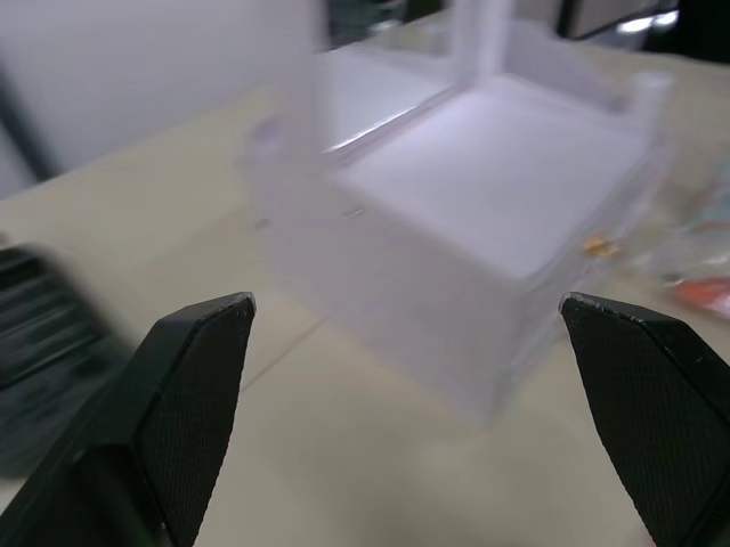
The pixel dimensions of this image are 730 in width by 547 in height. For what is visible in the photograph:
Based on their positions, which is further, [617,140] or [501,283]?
[617,140]

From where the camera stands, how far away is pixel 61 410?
25.5 centimetres

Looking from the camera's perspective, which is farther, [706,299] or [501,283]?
[706,299]

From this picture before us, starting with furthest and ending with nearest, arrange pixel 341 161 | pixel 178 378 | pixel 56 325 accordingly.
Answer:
pixel 56 325
pixel 341 161
pixel 178 378

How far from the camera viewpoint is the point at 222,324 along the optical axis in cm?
8.1

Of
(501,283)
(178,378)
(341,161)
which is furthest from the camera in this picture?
(341,161)

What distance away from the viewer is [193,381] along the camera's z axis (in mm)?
68

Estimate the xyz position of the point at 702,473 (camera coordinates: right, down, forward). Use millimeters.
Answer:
(46, 28, 60)

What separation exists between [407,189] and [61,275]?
1.000 ft

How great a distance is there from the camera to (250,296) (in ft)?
0.312

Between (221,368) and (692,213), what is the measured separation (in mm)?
435

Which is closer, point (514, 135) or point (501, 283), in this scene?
point (501, 283)

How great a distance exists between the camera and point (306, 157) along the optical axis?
225mm

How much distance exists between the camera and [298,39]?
0.179 meters

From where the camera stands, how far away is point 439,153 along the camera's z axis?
0.253 m

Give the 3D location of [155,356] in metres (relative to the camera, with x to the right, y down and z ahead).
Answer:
(-0.030, 0.013, 0.066)

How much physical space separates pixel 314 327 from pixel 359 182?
5.16 inches

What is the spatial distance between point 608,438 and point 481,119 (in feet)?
0.772

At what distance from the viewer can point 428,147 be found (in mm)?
258

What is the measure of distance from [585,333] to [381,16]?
3.188ft

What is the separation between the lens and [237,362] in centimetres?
8.9

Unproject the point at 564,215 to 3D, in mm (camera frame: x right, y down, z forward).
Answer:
(92, -25, 203)

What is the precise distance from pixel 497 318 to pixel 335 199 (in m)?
0.098
